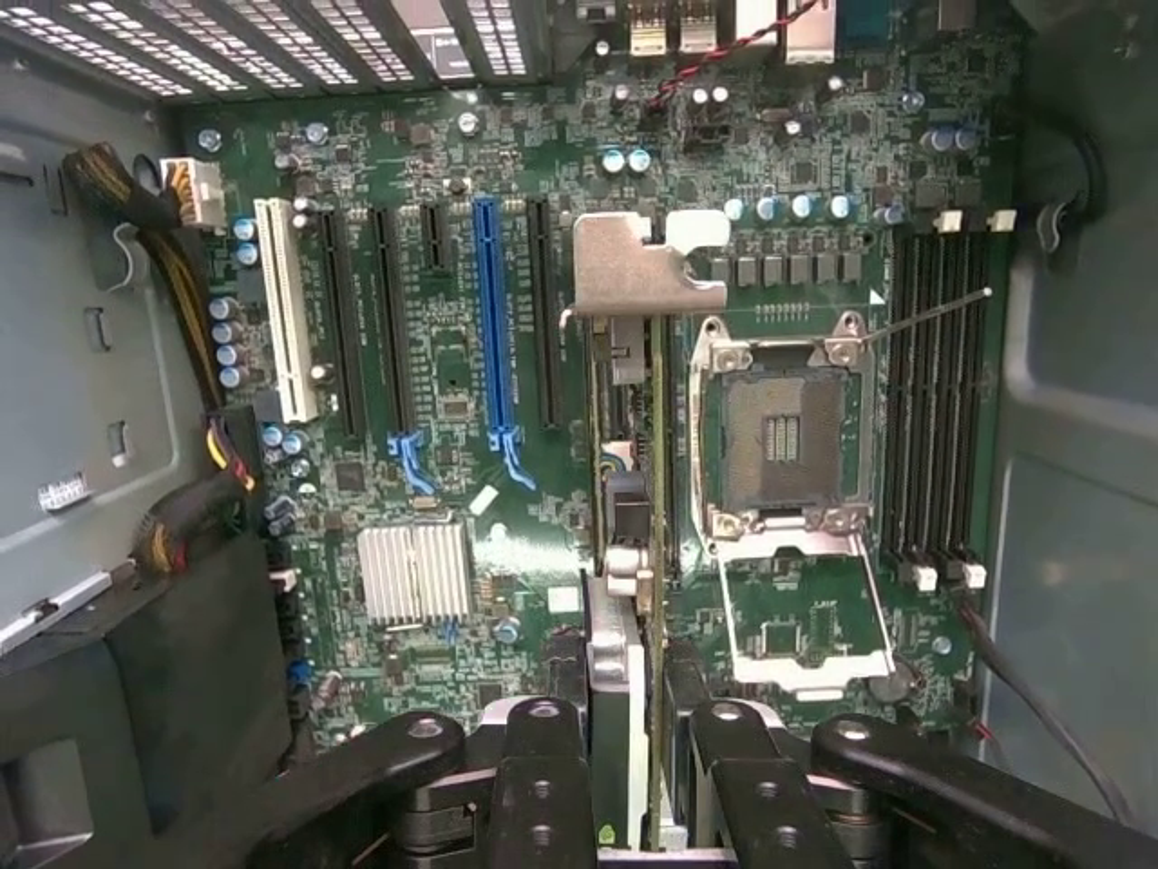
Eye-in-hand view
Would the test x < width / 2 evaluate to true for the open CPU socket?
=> No
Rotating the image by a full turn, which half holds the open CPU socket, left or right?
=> Right
